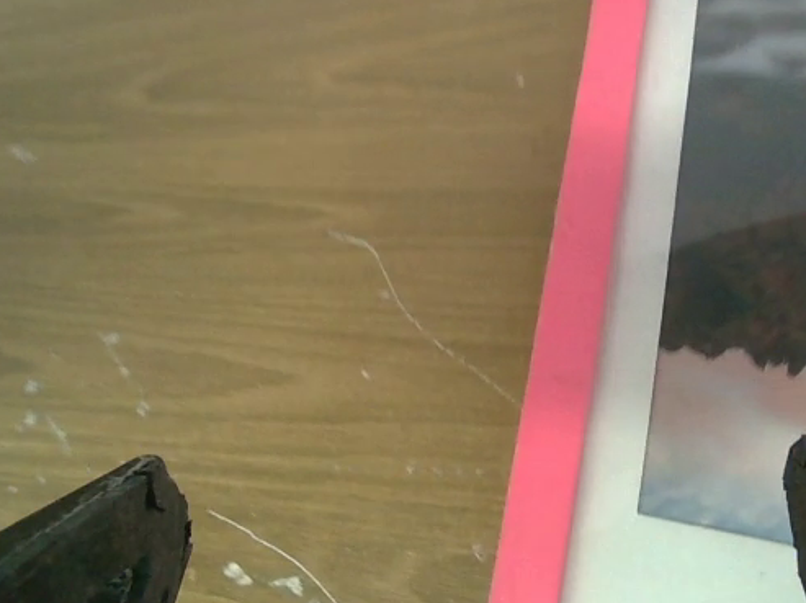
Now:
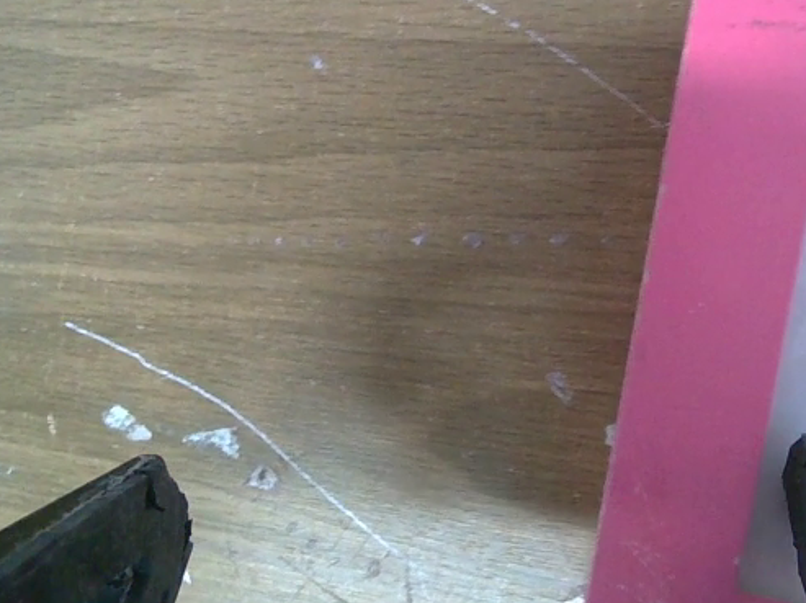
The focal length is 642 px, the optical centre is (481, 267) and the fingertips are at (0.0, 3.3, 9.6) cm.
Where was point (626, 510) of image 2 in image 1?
out of view
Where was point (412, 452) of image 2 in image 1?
[399, 591]
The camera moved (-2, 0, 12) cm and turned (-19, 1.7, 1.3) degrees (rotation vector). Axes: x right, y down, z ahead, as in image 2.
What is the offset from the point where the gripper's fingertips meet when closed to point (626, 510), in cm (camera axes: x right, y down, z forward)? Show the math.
In image 1: out of view, so can't triangulate
Estimated depth: about 9.3 cm
Right of the camera = (x - centre x) * depth / focal length = (626 - 481) * 9.3 / 642 = 2.1 cm
Down from the camera = (y - centre y) * depth / focal length = (510 - 267) * 9.3 / 642 = 3.5 cm
Offset = (right, down, depth) - fingertips = (2.1, 3.5, 9.3) - (0.0, 3.3, 9.6) = (2.1, 0.2, -0.3) cm
Between the fingers? maybe
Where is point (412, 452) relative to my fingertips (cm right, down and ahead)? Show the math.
In image 1: (399, 591)
Lens distortion: small
Corrected for the turn = (399, 591) rotated by (19, -1.7, -1.3) degrees = (393, 357)
Shift in y = 357 - 452 = -95 px
Pixels from centre = 357 - 267 = 90 px
Depth = (focal length * move down - pixels from centre * move ahead) / shift = (642 * 0 - 90 * 12) / (-95) = (0 - 1080) / (-95) = -1080 / (-95) = 11.4 cm
Right of the camera = (x - centre x) * depth / focal length = (412 - 481) * 11.4 / 642 = -1.2 cm
Down from the camera = (y - centre y) * depth / focal length = (452 - 267) * 11.4 / 642 = 3.3 cm
Offset = (right, down, depth) - fingertips = (-1.2, 3.3, 11.4) - (0.0, 3.3, 9.6) = (-1.2, 0.0, 1.8) cm
Between the fingers? no
